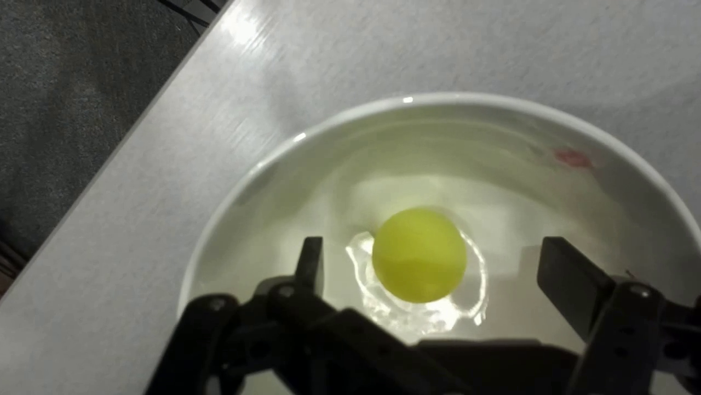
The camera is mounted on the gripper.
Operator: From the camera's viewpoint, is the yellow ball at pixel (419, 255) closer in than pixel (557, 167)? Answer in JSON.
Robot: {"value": false}
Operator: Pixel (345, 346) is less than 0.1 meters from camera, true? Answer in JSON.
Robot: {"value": true}
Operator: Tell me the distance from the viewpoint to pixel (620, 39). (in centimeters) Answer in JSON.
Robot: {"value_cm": 17.3}
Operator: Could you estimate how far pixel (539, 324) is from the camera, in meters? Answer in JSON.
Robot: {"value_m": 0.183}
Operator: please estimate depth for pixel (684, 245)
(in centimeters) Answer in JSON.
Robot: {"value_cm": 11.8}
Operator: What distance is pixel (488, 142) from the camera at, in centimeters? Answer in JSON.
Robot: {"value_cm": 13.9}
